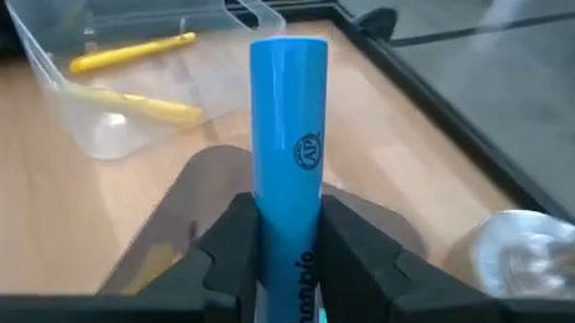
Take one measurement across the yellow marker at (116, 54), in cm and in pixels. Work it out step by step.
Actual span ≈ 13.3 cm
Edge pixels: (70, 67), (194, 34)
Span in pixels = √((194 - 70)² + (67 - 34)²) = 128 px
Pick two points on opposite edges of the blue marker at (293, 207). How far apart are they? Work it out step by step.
Actual span ≈ 1.4 cm
Edge pixels: (258, 207), (319, 207)
Span in pixels = 319 - 258 = 61 px
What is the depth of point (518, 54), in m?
2.298
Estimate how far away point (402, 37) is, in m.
2.159
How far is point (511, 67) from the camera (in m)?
2.178
